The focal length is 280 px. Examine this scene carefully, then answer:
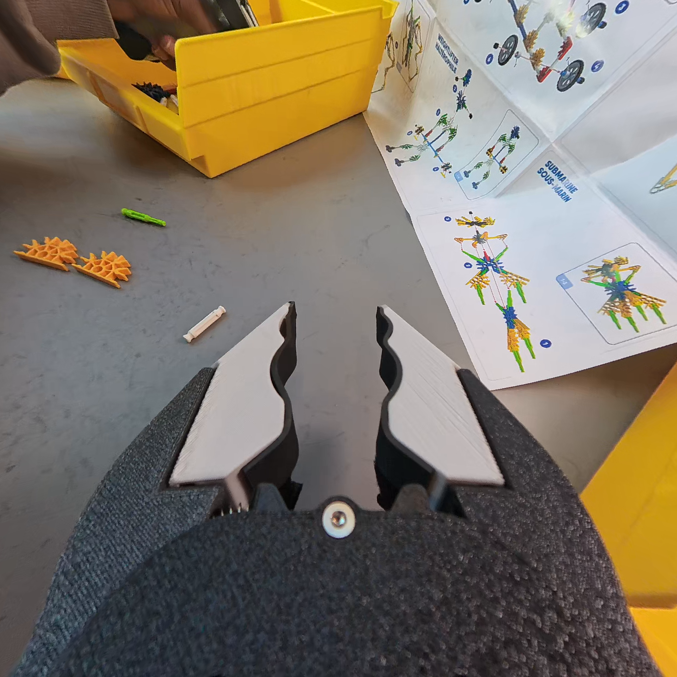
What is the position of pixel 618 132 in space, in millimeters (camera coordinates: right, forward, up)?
(210, 213, 155)

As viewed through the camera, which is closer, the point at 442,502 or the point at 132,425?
the point at 442,502

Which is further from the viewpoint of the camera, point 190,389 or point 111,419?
point 111,419

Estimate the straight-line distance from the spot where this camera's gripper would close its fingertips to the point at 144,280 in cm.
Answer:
16.0

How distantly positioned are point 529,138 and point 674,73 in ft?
0.272

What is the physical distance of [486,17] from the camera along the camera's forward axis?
248 millimetres

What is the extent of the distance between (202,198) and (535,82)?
1.002 feet

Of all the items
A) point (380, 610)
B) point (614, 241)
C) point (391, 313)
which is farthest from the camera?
point (614, 241)

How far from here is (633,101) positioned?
8.04 inches

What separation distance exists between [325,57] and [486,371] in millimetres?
339

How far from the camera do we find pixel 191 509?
0.057 m

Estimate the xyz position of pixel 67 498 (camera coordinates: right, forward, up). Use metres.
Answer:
(-0.135, 0.141, -0.079)

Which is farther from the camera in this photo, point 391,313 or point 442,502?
point 391,313

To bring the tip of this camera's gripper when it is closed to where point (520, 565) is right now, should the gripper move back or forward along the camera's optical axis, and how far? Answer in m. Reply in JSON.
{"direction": "back", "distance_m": 0.106}

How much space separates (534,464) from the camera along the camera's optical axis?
0.066 meters

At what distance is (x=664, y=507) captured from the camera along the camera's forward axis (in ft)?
0.366

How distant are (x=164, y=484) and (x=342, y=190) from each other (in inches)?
12.02

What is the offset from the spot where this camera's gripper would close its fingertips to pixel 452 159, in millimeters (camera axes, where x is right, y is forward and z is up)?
(127, 165, 186)

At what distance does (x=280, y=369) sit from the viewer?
9.8 cm

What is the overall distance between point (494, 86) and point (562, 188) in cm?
11.5

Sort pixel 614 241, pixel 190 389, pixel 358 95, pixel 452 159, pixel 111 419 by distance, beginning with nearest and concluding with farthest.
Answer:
1. pixel 190 389
2. pixel 111 419
3. pixel 614 241
4. pixel 452 159
5. pixel 358 95

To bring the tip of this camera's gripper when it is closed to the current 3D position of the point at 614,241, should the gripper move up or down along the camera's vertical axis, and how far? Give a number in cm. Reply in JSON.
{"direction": "up", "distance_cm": 5.8}

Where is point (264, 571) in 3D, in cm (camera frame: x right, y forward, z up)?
(-1.2, 4.5, -3.7)

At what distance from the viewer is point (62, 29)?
0.230 m

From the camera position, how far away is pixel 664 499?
115mm

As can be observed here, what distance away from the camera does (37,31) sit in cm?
21.8

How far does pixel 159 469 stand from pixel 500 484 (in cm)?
7.6
